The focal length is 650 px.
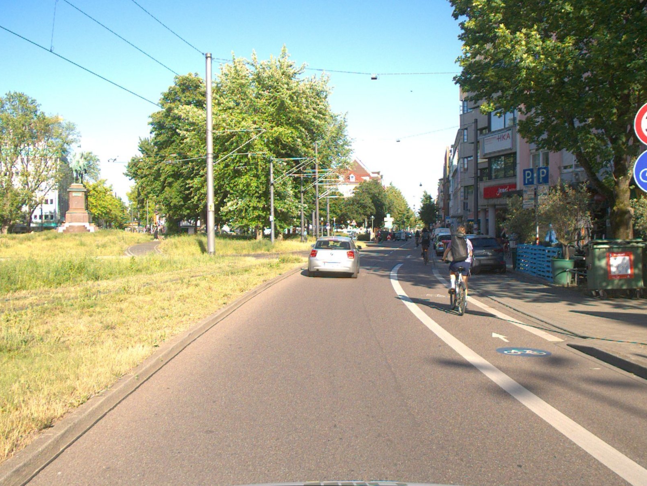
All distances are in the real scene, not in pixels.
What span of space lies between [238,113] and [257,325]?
4397 cm

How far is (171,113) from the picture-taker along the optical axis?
207ft

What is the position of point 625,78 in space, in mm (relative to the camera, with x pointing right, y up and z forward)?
(7392, 3834, 15975)

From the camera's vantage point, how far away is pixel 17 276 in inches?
699

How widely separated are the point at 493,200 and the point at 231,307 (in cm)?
4606

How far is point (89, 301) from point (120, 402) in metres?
8.28

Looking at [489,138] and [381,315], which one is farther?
[489,138]

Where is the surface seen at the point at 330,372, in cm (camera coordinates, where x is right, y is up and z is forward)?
(7, -140, 742)

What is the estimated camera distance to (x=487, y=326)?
11644 mm

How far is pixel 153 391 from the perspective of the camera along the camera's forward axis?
6.40 metres

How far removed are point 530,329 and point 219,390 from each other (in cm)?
673

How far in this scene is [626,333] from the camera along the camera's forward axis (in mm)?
10499

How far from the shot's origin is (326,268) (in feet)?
72.5

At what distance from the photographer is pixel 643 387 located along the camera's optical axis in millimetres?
6934

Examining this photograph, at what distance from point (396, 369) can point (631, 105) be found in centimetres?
1362

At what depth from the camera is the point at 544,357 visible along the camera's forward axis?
28.3ft

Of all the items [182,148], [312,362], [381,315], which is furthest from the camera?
[182,148]

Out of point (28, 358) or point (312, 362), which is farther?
point (312, 362)

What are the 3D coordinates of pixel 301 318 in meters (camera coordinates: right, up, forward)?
(-0.41, -1.34, 12.26)

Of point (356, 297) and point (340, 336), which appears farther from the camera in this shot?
point (356, 297)

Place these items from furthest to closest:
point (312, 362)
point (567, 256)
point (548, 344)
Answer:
point (567, 256) → point (548, 344) → point (312, 362)

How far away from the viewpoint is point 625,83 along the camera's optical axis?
1626 cm

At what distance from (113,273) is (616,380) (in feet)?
60.0
